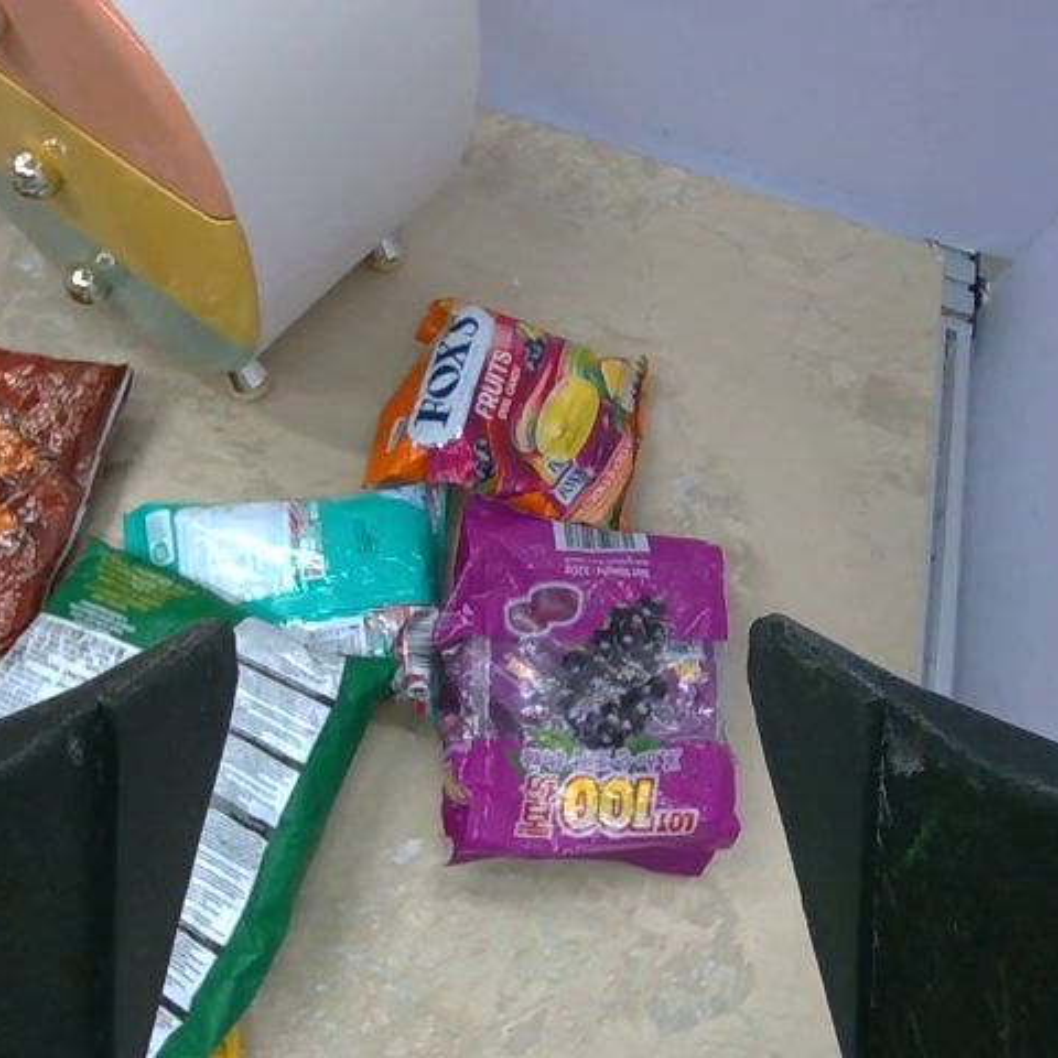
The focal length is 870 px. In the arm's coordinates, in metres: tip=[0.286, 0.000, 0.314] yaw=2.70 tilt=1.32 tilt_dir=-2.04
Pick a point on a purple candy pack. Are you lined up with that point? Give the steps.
Purple candy pack: at (583, 633)
Where the gripper would land if it went straight down: (429, 829)
Gap right in the image ~ 0.069 m
Gap up in the image ~ 0.085 m
Image right, in the arm's axes = (cos(yaw), sin(yaw)) = (cos(2.70), sin(2.70)) = (-0.904, 0.427)
Image up, in the arm's axes = (-sin(yaw), cos(yaw)) = (-0.427, -0.904)
Move = gap right * image right + gap up * image up = 0.069 * (-0.904, 0.427) + 0.085 * (-0.427, -0.904) = (-0.099, -0.047) m
New position = tip + move = (0.286, 0.000) + (-0.099, -0.047) = (0.187, -0.047) m
Distance to move = sqrt((-0.099)**2 + (-0.047)**2) = 0.110 m
Lined up (within 0.02 m)? 0.110 >= 0.02, so no
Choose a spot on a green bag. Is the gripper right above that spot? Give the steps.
Green bag: at (303, 710)
Where the gripper would land if it went straight down: (429, 829)
Gap right in the image ~ -0.058 m
Gap up in the image ~ 0.041 m
Image right, in the arm's axes = (cos(yaw), sin(yaw)) = (cos(2.70), sin(2.70)) = (-0.904, 0.427)
Image up, in the arm's axes = (-sin(yaw), cos(yaw)) = (-0.427, -0.904)
Move = gap right * image right + gap up * image up = -0.058 * (-0.904, 0.427) + 0.041 * (-0.427, -0.904) = (0.035, -0.062) m
New position = tip + move = (0.286, 0.000) + (0.035, -0.062) = (0.321, -0.062) m
Distance to move = sqrt(0.035**2 + (-0.062)**2) = 0.071 m
Lined up (within 0.02 m)? 0.071 >= 0.02, so no
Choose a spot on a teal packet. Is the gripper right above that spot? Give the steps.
Teal packet: at (342, 571)
Where the gripper would land if it went straight down: (429, 829)
Gap right in the image ~ -0.048 m
Gap up in the image ~ 0.118 m
Image right, in the arm's axes = (cos(yaw), sin(yaw)) = (cos(2.70), sin(2.70)) = (-0.904, 0.427)
Image up, in the arm's axes = (-sin(yaw), cos(yaw)) = (-0.427, -0.904)
Move = gap right * image right + gap up * image up = -0.048 * (-0.904, 0.427) + 0.118 * (-0.427, -0.904) = (-0.007, -0.127) m
New position = tip + move = (0.286, 0.000) + (-0.007, -0.127) = (0.279, -0.127) m
Distance to move = sqrt((-0.007)**2 + (-0.127)**2) = 0.127 m
Lined up (within 0.02 m)? 0.127 >= 0.02, so no
